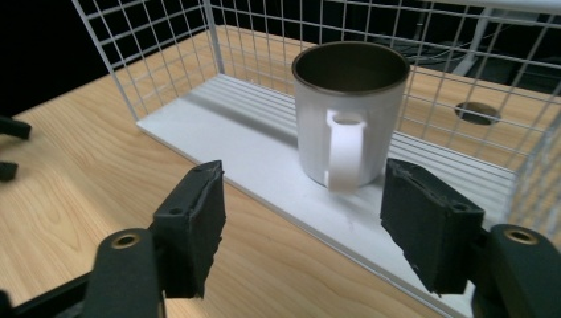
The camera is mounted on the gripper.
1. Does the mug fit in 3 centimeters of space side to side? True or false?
false
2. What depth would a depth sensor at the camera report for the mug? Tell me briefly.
Depth: 25.5 centimeters.
